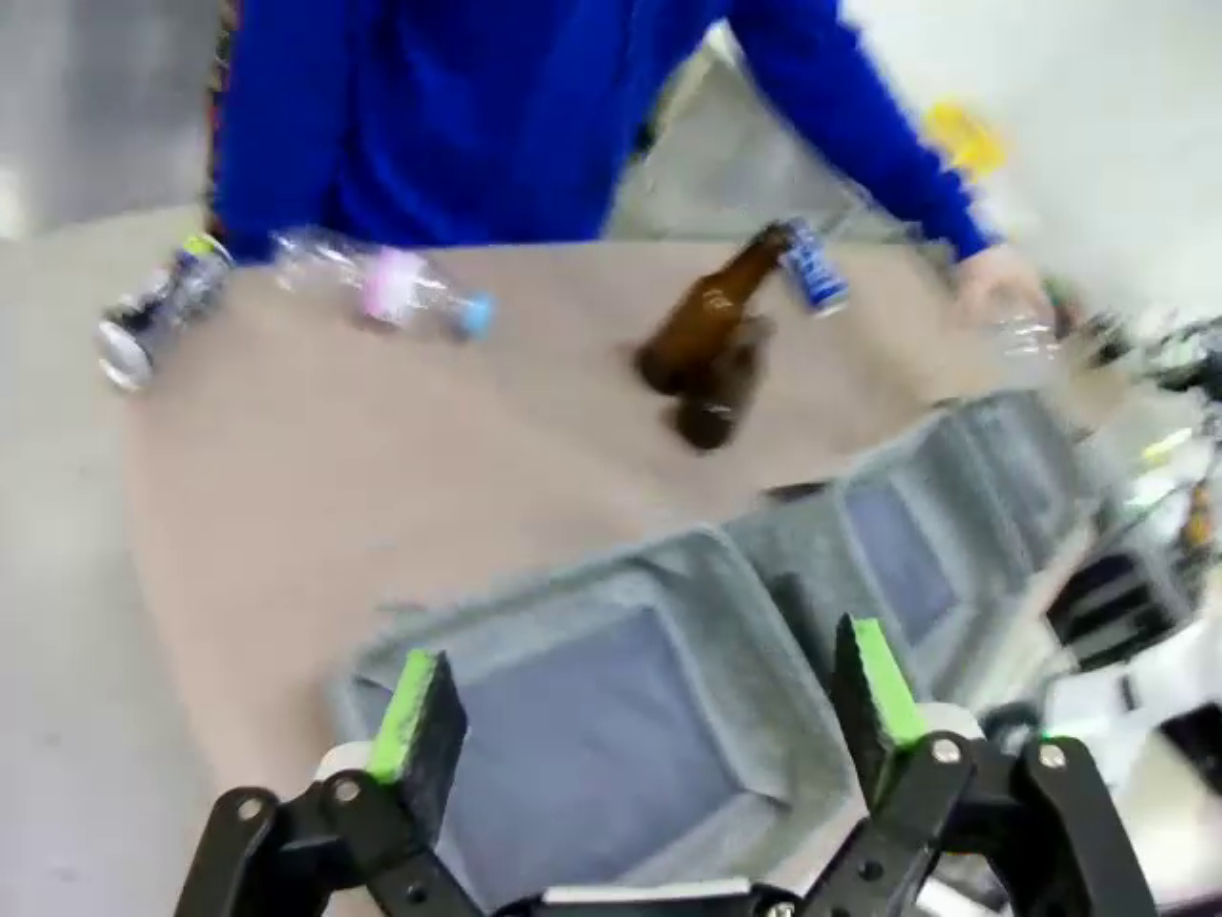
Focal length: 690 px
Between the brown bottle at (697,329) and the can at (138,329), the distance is 17 in.
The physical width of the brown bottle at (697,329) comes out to 2 in.
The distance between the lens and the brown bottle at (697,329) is 22 in.
